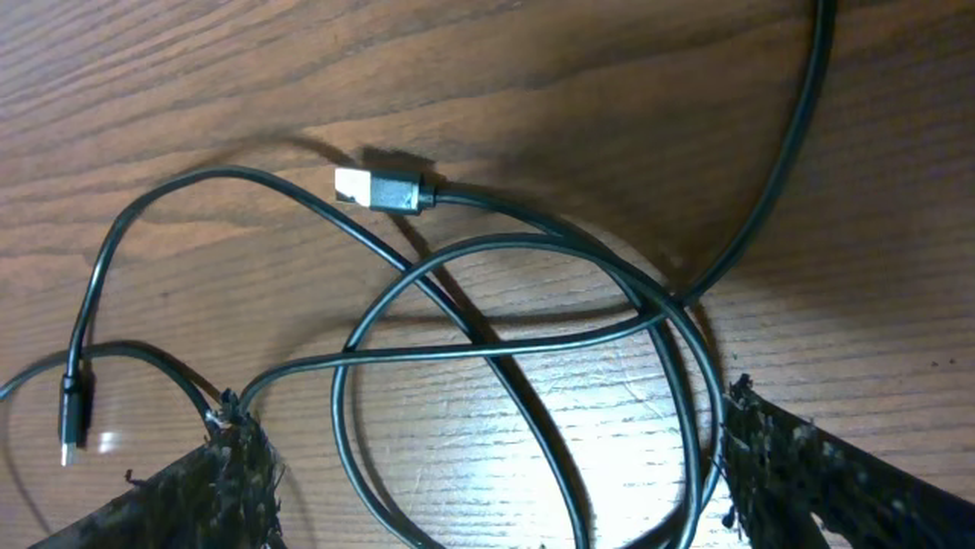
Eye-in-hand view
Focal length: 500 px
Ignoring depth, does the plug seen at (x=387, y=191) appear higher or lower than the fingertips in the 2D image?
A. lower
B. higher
B
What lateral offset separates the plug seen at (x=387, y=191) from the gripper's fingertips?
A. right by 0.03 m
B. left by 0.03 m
B
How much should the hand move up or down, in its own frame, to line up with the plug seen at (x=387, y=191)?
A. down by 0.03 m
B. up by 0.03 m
B
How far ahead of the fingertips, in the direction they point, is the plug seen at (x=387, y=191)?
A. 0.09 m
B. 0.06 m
A
